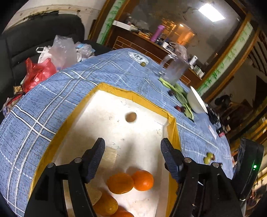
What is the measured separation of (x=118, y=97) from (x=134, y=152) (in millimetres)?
121

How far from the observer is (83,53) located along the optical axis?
0.664m

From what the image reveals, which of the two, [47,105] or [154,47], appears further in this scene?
[154,47]

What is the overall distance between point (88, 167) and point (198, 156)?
317 millimetres

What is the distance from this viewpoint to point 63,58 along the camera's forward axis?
1.296 ft

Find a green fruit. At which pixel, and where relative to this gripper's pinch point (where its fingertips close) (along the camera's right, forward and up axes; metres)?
(143, 64), offset (0.049, 0.316, 0.264)

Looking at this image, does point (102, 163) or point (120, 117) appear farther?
point (120, 117)

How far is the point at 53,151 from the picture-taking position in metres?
0.103

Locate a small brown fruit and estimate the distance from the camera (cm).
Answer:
(131, 117), 21.2 cm

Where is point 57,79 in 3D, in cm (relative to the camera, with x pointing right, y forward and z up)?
(-16.7, 17.3, 7.3)

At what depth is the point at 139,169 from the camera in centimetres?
15.7

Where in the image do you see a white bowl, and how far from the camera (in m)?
(196, 101), 0.368 m

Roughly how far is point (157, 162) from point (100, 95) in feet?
0.598

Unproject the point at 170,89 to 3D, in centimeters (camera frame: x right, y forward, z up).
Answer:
(16.7, 42.8, 10.3)

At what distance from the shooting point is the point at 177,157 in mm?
78

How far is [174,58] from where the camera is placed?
367 millimetres

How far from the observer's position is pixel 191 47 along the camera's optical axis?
88.5 centimetres

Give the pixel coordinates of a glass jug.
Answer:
(173, 70)

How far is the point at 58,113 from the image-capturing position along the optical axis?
0.461 feet

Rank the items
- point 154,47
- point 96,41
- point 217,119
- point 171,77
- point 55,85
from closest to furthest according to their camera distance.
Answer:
point 55,85 → point 171,77 → point 217,119 → point 154,47 → point 96,41

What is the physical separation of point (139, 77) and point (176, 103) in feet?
0.574
